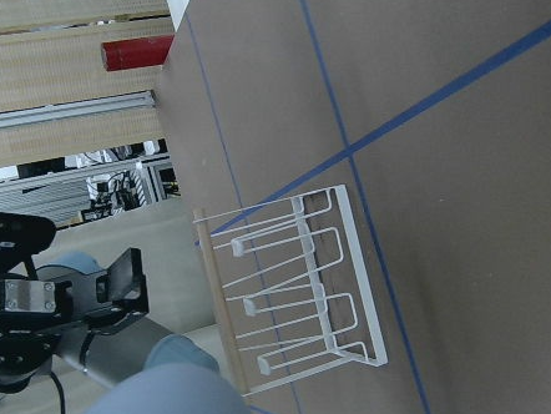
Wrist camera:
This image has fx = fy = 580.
Range to the surface at (430, 176)? Tell me briefly. About 56.2 centimeters.
what depth is the surface at (6, 332) at
Tell me briefly. Maybe 38.2 centimeters.
How far back from the surface at (470, 40) is the surface at (316, 324) along the optical axis? Tell me briefly. 37.8 centimeters, approximately.
What's farther from the viewpoint: the surface at (158, 374) or the surface at (495, 373)? Answer in a sentence. That would be the surface at (495, 373).
Please tell me the depth of the surface at (476, 347) as seen from the camera. Answer in a sentence. I'd say 55.3 centimeters.
How far is the surface at (430, 176) from the surface at (470, 40)? Tell me briefly. approx 13.1 centimeters
